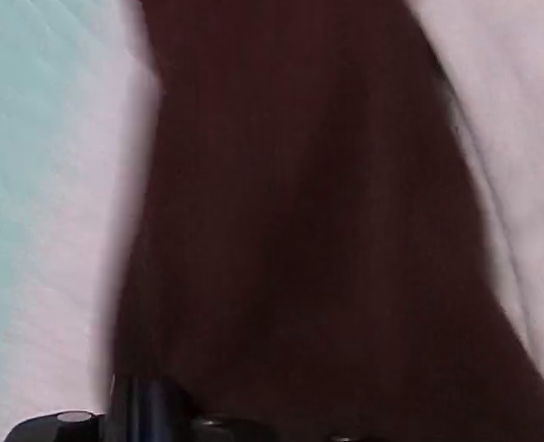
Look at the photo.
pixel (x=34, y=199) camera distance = 25.0 centimeters.
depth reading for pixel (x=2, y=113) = 31.5 centimeters.
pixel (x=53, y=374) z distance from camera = 19.6 centimeters.
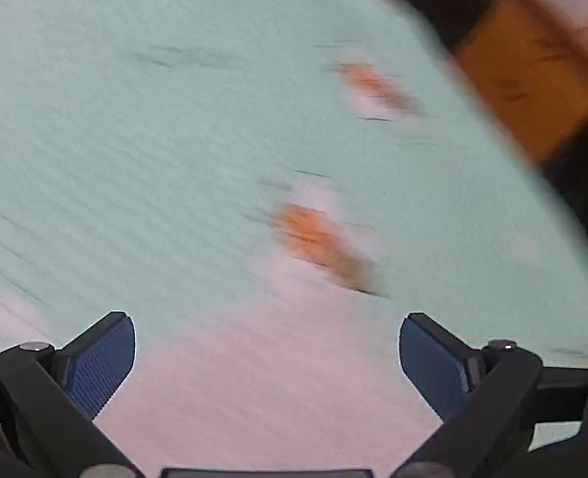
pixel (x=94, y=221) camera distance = 30.6 centimeters.
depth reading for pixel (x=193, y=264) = 33.3 centimeters.
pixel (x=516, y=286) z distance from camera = 58.0 centimeters.
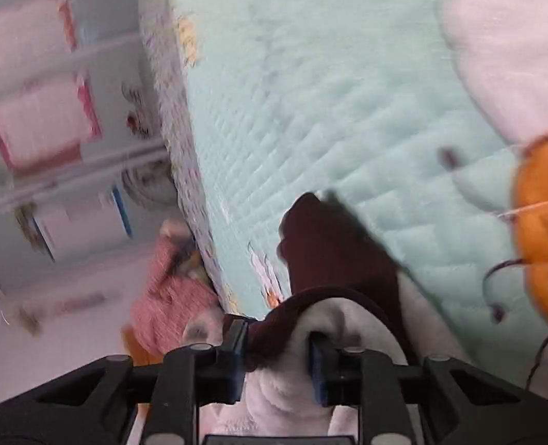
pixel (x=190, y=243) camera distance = 150.3 centimeters.
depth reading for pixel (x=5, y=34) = 151.5 centimeters.
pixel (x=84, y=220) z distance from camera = 235.7 centimeters.
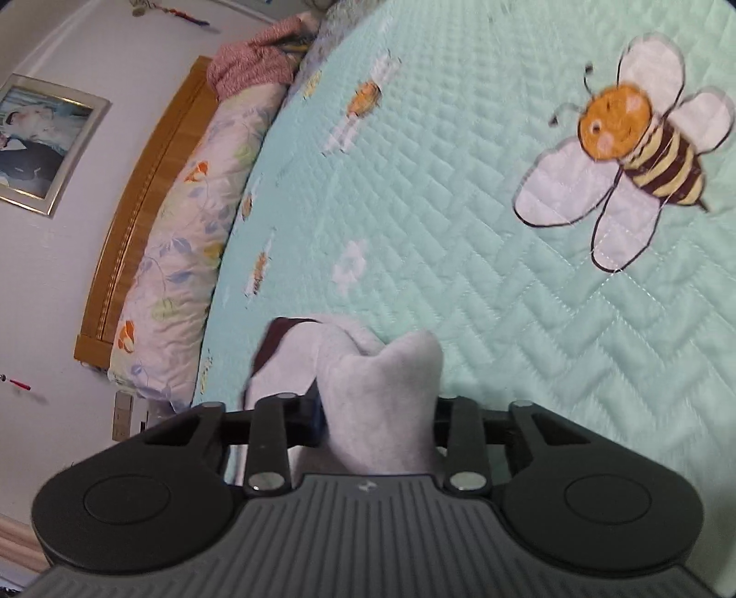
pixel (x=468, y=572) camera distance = 3.9 centimeters.
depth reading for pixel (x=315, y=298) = 35.9 centimeters.
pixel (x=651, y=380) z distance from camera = 9.7 centimeters.
